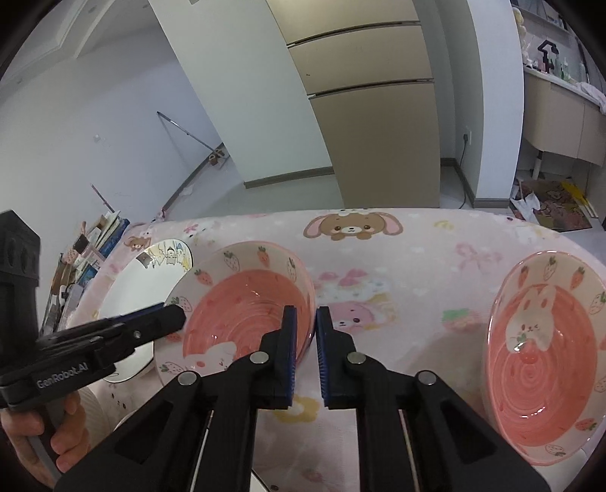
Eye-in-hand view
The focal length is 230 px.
large white cartoon plate (x, y): (151, 280)
distance from camera to the point at (272, 141) (mm): 1580
pink cartoon cloth (x, y): (378, 246)
